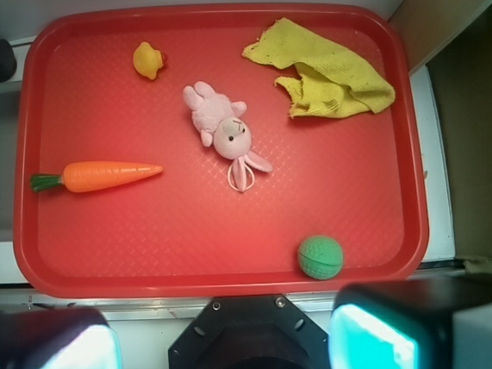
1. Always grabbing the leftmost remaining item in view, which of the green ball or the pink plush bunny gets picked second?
the green ball
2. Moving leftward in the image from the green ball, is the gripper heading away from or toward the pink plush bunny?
toward
